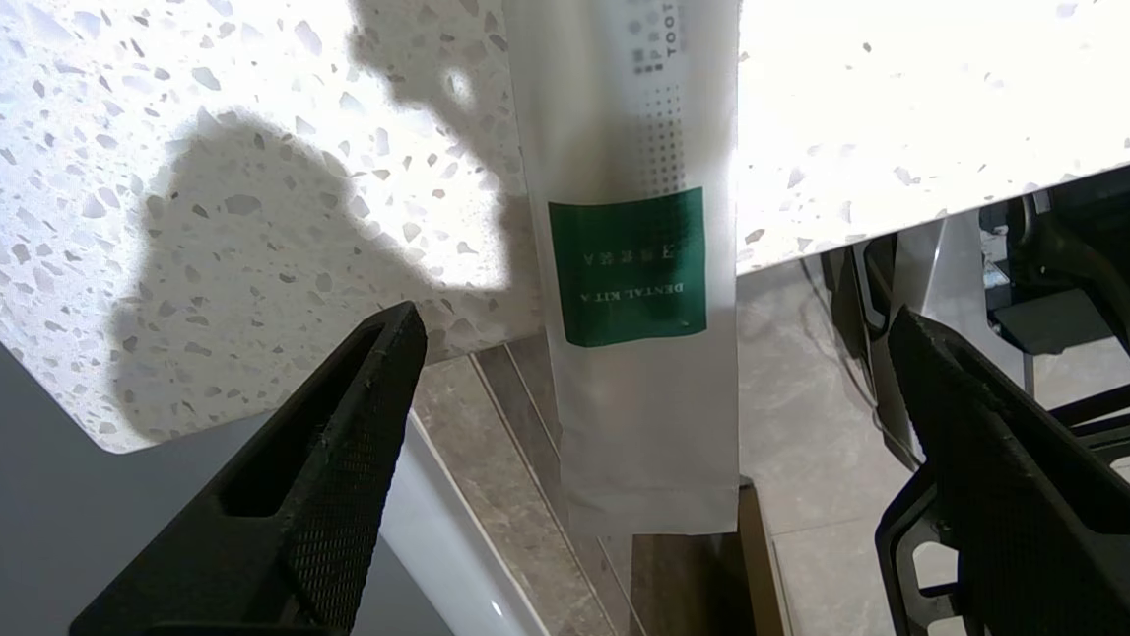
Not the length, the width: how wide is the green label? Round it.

3 cm

